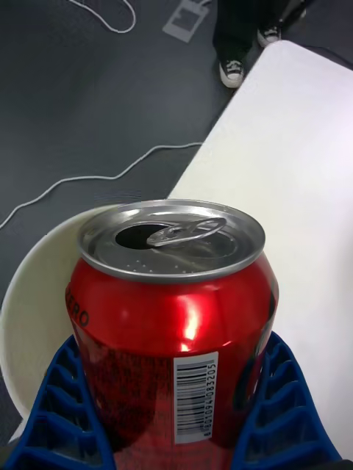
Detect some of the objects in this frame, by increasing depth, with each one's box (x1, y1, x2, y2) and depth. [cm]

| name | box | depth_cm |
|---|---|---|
| white trash bin | [0, 206, 113, 420] | 27.5 |
| black canvas shoe | [220, 60, 244, 89] | 133.4 |
| black canvas shoe | [257, 26, 281, 48] | 138.4 |
| white floor outlet plate | [163, 0, 210, 43] | 145.6 |
| white cable | [199, 0, 211, 7] | 147.4 |
| white cable | [68, 0, 136, 34] | 149.4 |

